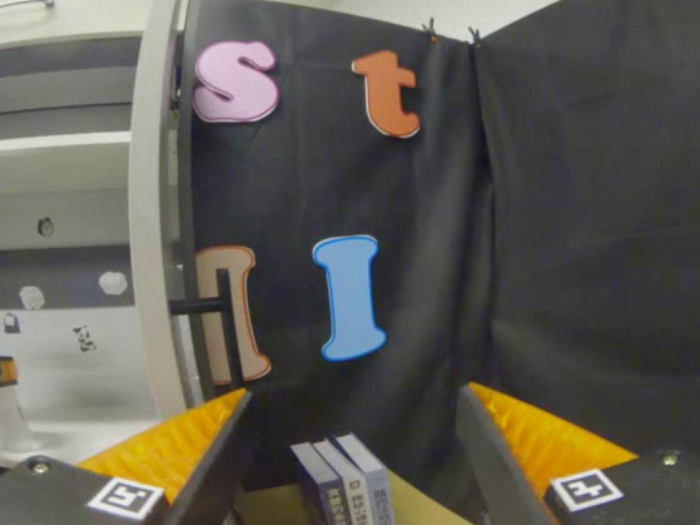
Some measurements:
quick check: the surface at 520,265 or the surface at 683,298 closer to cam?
The surface at 683,298.

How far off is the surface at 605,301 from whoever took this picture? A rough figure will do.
Around 72 centimeters.

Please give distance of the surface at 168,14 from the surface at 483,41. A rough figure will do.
Around 111 centimeters.

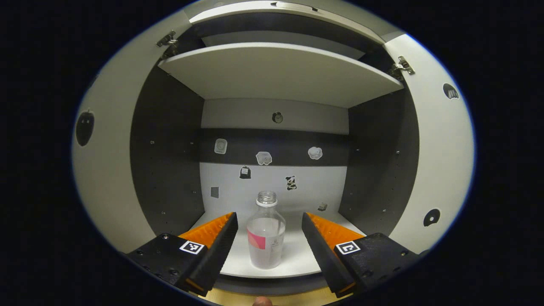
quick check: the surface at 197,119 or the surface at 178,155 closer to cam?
The surface at 178,155.

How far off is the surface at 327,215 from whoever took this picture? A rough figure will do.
Around 42 centimeters.

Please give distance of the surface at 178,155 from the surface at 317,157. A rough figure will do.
Around 39 centimeters.

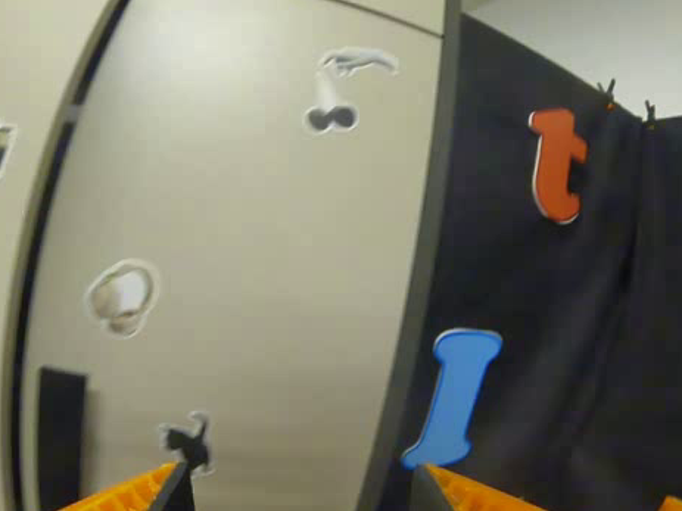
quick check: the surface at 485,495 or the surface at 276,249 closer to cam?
The surface at 485,495.

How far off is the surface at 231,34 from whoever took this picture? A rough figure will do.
Around 30 centimeters.

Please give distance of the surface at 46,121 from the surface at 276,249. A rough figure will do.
Around 17 centimeters.

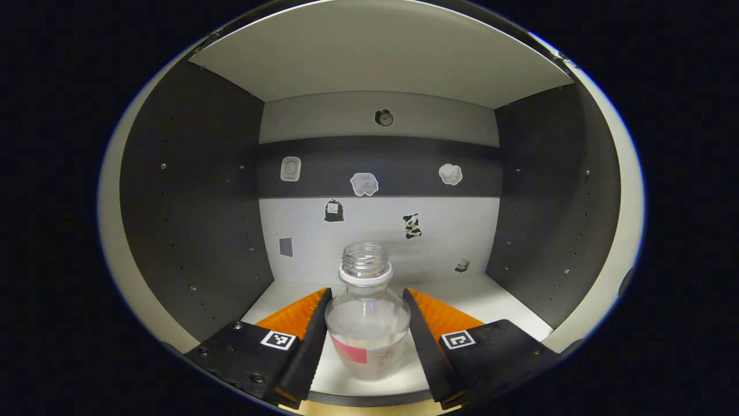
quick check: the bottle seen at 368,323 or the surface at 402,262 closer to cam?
The bottle seen at 368,323.

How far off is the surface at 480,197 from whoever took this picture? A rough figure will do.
Around 32 centimeters.

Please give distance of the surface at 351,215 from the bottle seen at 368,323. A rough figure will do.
Around 24 centimeters.

